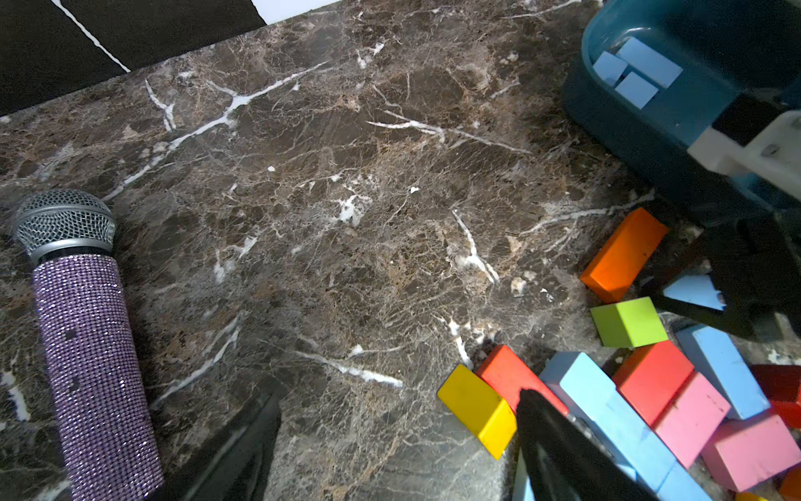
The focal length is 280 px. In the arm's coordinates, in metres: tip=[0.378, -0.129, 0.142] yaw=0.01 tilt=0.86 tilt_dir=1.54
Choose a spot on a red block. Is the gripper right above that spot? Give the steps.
Red block: at (505, 373)
Going straight down, the gripper lands at: (386, 381)
Offset right in the image ≈ 0.085 m
Offset up in the image ≈ 0.005 m
Image right, in the arm's axes = (cos(yaw), sin(yaw)) = (cos(0.01), sin(0.01)) = (1.000, 0.010)
Image up, in the arm's axes = (-sin(yaw), cos(yaw)) = (-0.010, 1.000)
Move = offset right × image right + offset up × image up = 0.085 × (1.000, 0.010) + 0.005 × (-0.010, 1.000) = (0.085, 0.006) m
Goal = tip + move = (0.378, -0.129) + (0.085, 0.006) = (0.463, -0.123) m
Length of the move = √(0.085² + 0.006²) = 0.085 m
Lined up (within 0.02 m)? 0.085 ≥ 0.02, so no
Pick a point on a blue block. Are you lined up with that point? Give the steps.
Blue block: at (574, 378)
Going straight down, the gripper lands at: (386, 381)
Offset right in the image ≈ 0.127 m
Offset up in the image ≈ 0.003 m
Image right, in the arm's axes = (cos(yaw), sin(yaw)) = (cos(0.01), sin(0.01)) = (1.000, 0.010)
Image up, in the arm's axes = (-sin(yaw), cos(yaw)) = (-0.010, 1.000)
Move = offset right × image right + offset up × image up = 0.127 × (1.000, 0.010) + 0.003 × (-0.010, 1.000) = (0.127, 0.004) m
Goal = tip + move = (0.378, -0.129) + (0.127, 0.004) = (0.505, -0.125) m
Length of the move = √(0.127² + 0.004²) = 0.127 m
Lined up (within 0.02 m)? 0.127 ≥ 0.02, so no
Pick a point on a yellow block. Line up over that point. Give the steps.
Yellow block: at (479, 408)
Going straight down, the gripper lands at: (386, 381)
Offset right in the image ≈ 0.062 m
Offset up in the image ≈ -0.015 m
Image right, in the arm's axes = (cos(yaw), sin(yaw)) = (cos(0.01), sin(0.01)) = (1.000, 0.010)
Image up, in the arm's axes = (-sin(yaw), cos(yaw)) = (-0.010, 1.000)
Move = offset right × image right + offset up × image up = 0.062 × (1.000, 0.010) + (-0.015) × (-0.010, 1.000) = (0.062, -0.014) m
Goal = tip + move = (0.378, -0.129) + (0.062, -0.014) = (0.440, -0.143) m
Length of the move = √(0.062² + (-0.014)²) = 0.064 m
Lined up before the move (within 0.02 m)? 0.064 ≥ 0.02, so no
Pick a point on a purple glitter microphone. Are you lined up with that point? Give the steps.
Purple glitter microphone: at (65, 223)
Going straight down, the gripper lands at: (386, 381)
Offset right in the image ≈ -0.222 m
Offset up in the image ≈ 0.095 m
Image right, in the arm's axes = (cos(yaw), sin(yaw)) = (cos(0.01), sin(0.01)) = (1.000, 0.010)
Image up, in the arm's axes = (-sin(yaw), cos(yaw)) = (-0.010, 1.000)
Move = offset right × image right + offset up × image up = -0.222 × (1.000, 0.010) + 0.095 × (-0.010, 1.000) = (-0.223, 0.093) m
Goal = tip + move = (0.378, -0.129) + (-0.223, 0.093) = (0.155, -0.036) m
Length of the move = √((-0.223)² + 0.093²) = 0.242 m
Lined up (within 0.02 m)? 0.242 ≥ 0.02, so no
